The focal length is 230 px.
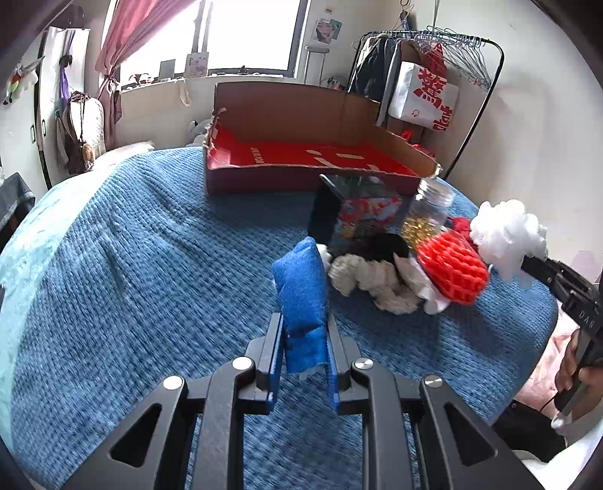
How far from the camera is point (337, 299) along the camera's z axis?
0.577 feet

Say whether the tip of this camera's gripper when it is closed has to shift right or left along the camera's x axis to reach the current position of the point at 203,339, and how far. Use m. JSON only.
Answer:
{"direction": "left", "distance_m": 0.063}

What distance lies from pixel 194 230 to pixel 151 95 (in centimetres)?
193.9

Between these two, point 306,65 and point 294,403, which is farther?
point 306,65

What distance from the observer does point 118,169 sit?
0.297 m

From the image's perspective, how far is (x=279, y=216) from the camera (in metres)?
0.244

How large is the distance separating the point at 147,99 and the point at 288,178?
1.928 m

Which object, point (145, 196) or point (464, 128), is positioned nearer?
point (145, 196)

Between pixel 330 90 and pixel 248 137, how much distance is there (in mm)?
210

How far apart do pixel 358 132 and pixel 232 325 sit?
534mm

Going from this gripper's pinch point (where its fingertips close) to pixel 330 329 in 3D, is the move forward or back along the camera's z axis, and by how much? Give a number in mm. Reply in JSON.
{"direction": "back", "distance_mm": 28}

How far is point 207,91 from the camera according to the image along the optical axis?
4.319ft

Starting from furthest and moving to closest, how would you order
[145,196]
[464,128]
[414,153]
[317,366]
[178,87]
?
[178,87], [464,128], [414,153], [145,196], [317,366]

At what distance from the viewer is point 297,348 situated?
0.102 meters

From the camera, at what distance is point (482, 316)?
7.17 inches

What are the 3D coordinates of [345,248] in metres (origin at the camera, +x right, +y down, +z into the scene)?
(0.038, -0.012, 0.205)

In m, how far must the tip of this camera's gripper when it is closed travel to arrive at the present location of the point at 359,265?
0.064

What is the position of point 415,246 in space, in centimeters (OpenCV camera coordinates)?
(12.7, -1.8, 23.7)

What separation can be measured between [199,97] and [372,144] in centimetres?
163.1

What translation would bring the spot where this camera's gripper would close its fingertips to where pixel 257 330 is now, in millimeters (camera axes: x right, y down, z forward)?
(-30, 10, 16)

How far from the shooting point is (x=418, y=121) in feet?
2.929

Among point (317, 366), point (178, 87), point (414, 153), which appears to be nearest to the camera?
point (317, 366)

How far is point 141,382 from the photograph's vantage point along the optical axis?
101 millimetres

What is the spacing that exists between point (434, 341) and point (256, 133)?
48.8 cm

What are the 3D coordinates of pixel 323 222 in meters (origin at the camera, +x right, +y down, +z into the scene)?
(0.018, -0.034, 0.197)

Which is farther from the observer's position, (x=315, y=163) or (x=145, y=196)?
(x=315, y=163)

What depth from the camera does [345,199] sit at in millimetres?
165
